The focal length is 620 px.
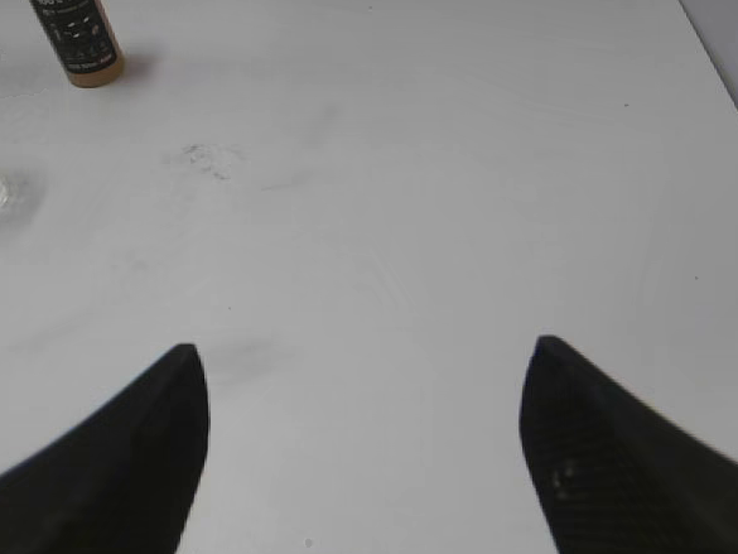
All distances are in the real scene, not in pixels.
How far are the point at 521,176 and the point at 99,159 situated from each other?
32.2 cm

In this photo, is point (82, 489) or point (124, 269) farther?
point (124, 269)

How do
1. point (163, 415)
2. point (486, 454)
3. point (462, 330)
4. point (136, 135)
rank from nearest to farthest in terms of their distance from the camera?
1. point (163, 415)
2. point (486, 454)
3. point (462, 330)
4. point (136, 135)

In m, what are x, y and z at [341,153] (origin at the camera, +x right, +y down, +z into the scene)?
(-0.021, -0.096, 0.477)

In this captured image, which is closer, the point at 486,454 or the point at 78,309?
the point at 486,454

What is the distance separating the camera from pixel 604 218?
0.431 meters

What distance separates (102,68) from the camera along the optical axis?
0.520 meters

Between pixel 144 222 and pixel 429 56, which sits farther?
pixel 429 56

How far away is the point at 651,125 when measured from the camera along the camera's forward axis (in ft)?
1.595

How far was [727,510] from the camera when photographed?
6.8cm

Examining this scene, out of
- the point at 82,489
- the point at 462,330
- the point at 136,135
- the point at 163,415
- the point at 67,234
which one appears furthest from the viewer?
the point at 136,135

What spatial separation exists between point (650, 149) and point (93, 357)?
416 mm

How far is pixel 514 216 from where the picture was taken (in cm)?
43.4

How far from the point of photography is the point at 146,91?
527 mm

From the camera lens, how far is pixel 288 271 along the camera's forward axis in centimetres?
41.0

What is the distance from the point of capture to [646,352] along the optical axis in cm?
36.8

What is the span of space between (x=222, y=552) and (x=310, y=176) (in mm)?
263

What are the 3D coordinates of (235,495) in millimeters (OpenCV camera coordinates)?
(-69, 112, 324)

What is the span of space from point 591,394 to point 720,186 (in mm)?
420

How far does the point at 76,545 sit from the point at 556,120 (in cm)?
48.8

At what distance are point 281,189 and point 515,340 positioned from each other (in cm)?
20.1

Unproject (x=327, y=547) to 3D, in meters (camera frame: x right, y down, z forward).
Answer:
(-0.020, 0.132, 0.308)

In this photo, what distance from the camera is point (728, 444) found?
1.099ft
